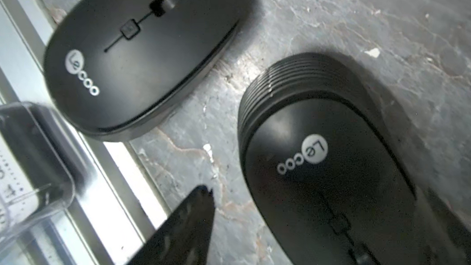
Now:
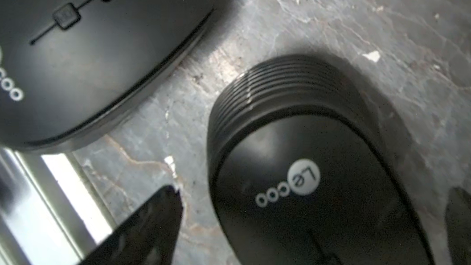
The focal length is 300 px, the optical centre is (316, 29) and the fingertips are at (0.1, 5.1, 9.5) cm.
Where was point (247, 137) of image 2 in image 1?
[269, 118]
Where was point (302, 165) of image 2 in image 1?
[313, 139]
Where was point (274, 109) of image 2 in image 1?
[289, 94]
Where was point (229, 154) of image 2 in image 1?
[254, 133]
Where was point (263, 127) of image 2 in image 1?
[281, 110]
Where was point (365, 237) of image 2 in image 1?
[368, 200]
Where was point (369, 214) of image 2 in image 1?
[371, 181]
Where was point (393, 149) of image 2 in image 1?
[394, 132]
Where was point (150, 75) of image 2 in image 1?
[191, 75]
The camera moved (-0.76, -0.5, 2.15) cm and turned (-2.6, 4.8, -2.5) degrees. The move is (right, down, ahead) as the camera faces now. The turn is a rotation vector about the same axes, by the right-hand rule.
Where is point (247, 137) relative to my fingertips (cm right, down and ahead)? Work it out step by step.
In image 1: (269, 118)
Lens distortion: small
Corrected for the turn = (269, 118) rotated by (2.6, -4.8, 2.5) degrees = (240, 102)
Disparity in y = 102 - 137 = -35 px
Pixels from centre = 102 - 29 = 73 px
Depth = (focal length * move down - pixels from centre * move ahead) / disparity = (300 * (-0.5) - 73 * 2.15) / (-35) = (-150 - 156.95) / (-35) = -306.95 / (-35) = 8.8 cm
Right of the camera ~ -2.0 cm
Down from the camera ~ 2.9 cm
From the fingertips = (right, down, depth) - fingertips = (-2.0, 2.9, 8.8) - (0.1, 5.1, 9.5) = (-2.1, -2.2, -0.7) cm
Between the fingers? no
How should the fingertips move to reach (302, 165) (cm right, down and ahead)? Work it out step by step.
In image 1: (313, 139)
Lens distortion: small
Corrected for the turn = (313, 139) rotated by (2.6, -4.8, 2.5) degrees = (284, 124)
Disparity in y = 124 - 165 = -41 px
Pixels from centre = 124 - 29 = 95 px
Depth = (focal length * move down - pixels from centre * move ahead) / disparity = (300 * (-0.5) - 95 * 2.15) / (-41) = (-150 - 204.25) / (-41) = -354.25 / (-41) = 8.6 cm
Right of the camera ~ -0.4 cm
Down from the camera ~ 3.6 cm
From the fingertips = (right, down, depth) - fingertips = (-0.4, 3.6, 8.6) - (0.1, 5.1, 9.5) = (-0.5, -1.5, -0.9) cm
Between the fingers? maybe
